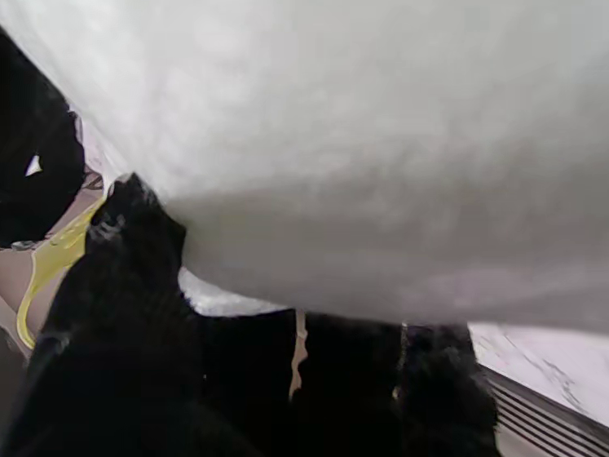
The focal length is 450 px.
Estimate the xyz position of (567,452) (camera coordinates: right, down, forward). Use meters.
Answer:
(0.210, 0.181, 0.389)

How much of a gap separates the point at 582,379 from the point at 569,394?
36mm

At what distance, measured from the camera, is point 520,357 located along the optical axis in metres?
0.36

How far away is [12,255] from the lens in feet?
2.45

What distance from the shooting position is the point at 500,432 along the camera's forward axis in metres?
0.41

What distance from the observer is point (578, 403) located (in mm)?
362

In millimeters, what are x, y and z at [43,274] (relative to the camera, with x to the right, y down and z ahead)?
(-181, 32, 286)

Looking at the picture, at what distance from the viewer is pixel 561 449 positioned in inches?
15.44

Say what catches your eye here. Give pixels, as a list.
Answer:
- pillow (376, 91)

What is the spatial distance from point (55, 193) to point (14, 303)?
0.66 meters

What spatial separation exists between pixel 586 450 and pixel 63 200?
43.0 cm

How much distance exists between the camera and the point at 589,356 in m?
0.30

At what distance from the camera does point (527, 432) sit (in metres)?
0.41

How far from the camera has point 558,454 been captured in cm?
39.0
